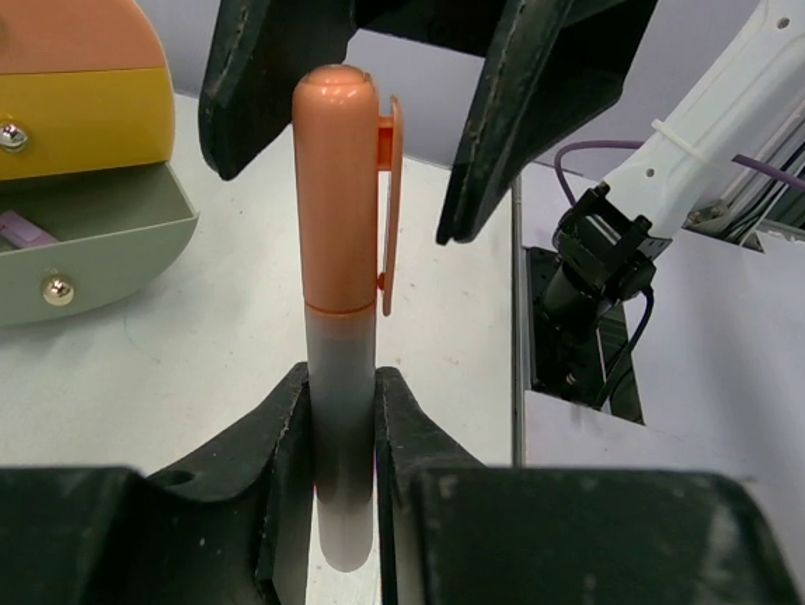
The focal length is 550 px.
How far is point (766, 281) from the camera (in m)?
0.717
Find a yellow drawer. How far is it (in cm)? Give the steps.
Position in the image: (90, 121)
Endpoints: (49, 74), (52, 173)
Size in pixels = sqrt((52 - 49)**2 + (173 - 74)**2) = 99 px
Physical size ~ 7.4 cm
Depth = focal length * physical size / size in pixels = 550 * 7.4 / 99 = 41.1 cm
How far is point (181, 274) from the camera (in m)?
0.509
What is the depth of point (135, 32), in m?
0.380
